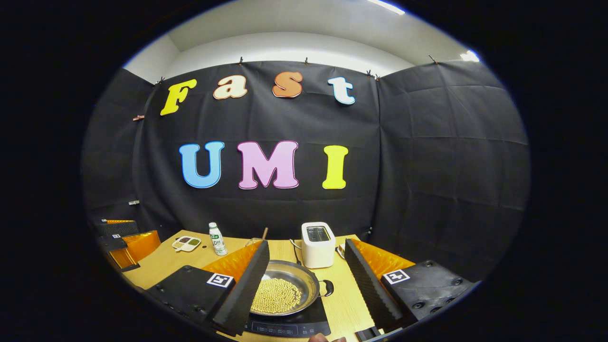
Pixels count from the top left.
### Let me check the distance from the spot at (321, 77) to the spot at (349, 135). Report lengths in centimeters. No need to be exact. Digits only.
61

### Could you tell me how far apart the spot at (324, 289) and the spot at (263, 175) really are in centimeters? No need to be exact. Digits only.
80

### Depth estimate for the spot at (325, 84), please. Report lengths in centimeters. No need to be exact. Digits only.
102

